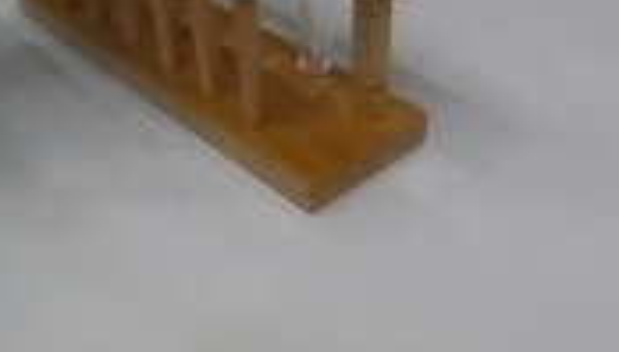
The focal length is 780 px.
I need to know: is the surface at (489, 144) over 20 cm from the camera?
Yep.
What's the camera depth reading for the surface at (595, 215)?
30.5 cm.
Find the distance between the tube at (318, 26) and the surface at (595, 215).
13.3 cm.
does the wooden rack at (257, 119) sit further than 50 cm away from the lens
Nope.
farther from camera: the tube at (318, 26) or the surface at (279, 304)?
The tube at (318, 26).
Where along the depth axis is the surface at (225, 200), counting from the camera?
31.3 cm.
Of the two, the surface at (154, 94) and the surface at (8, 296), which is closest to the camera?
The surface at (8, 296).
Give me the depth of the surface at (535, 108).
35.8 cm.
